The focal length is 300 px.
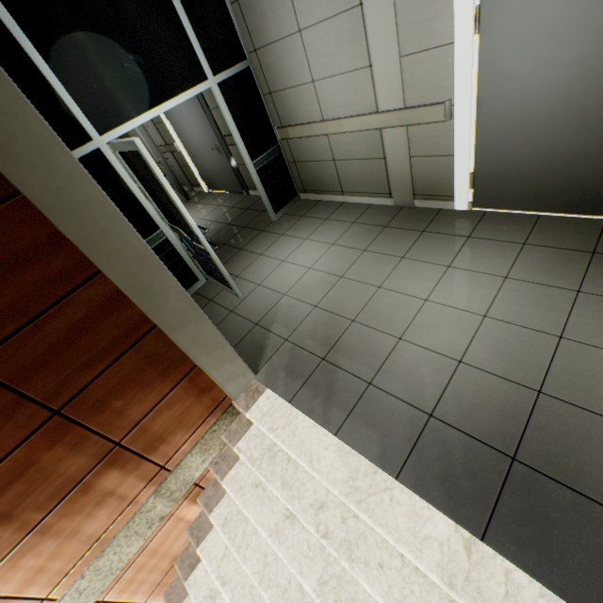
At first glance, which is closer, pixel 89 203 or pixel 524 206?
pixel 89 203

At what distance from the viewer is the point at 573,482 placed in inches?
64.7

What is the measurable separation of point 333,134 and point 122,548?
4.79 meters

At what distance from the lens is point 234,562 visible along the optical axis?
2512mm

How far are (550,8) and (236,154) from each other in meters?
4.66

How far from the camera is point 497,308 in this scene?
2.53 m

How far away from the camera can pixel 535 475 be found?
1717 mm

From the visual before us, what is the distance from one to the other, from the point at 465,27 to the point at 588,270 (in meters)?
2.24

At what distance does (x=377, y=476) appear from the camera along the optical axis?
1978 millimetres

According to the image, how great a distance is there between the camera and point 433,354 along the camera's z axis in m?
2.44

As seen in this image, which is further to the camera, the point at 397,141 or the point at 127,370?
the point at 397,141

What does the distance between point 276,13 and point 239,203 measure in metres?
3.19

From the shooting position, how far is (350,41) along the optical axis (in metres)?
3.12

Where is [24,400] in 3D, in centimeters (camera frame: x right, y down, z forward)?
(-153, 55, 167)

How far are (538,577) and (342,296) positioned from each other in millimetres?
2384

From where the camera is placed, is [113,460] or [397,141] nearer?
[113,460]

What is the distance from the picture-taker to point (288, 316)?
3.34 metres

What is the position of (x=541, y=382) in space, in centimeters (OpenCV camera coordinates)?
(162, 54, 204)

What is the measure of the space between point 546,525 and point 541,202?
2.83 meters

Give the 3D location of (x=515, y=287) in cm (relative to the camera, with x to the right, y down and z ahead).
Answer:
(186, -12, 261)

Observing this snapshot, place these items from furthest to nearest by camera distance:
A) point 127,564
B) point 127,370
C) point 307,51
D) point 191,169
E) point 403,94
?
1. point 191,169
2. point 307,51
3. point 403,94
4. point 127,564
5. point 127,370

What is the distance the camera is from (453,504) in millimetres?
1749

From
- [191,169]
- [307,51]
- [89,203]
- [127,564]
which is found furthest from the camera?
[191,169]
